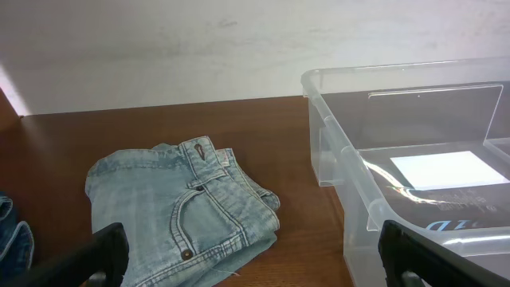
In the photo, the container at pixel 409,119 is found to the right of the gripper.
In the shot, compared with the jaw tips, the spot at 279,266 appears lower.
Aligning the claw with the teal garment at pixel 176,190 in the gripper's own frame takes 9.6 cm to the left and 11.8 cm down.
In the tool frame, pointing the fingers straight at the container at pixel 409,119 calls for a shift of 22.8 cm to the right and 6.3 cm down.
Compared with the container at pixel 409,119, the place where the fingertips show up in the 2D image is lower.
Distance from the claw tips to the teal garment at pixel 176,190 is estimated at 24.2 cm.
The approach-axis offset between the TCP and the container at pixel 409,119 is 28.7 cm.
